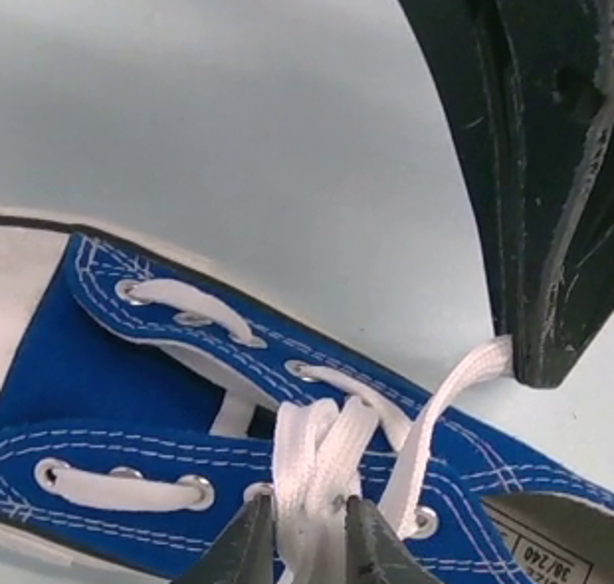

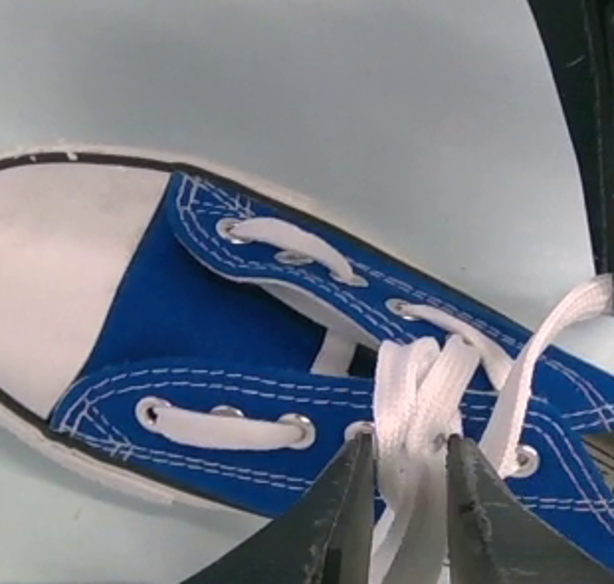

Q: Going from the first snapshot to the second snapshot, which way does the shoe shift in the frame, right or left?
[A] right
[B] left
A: A
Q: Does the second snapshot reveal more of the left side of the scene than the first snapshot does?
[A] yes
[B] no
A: A
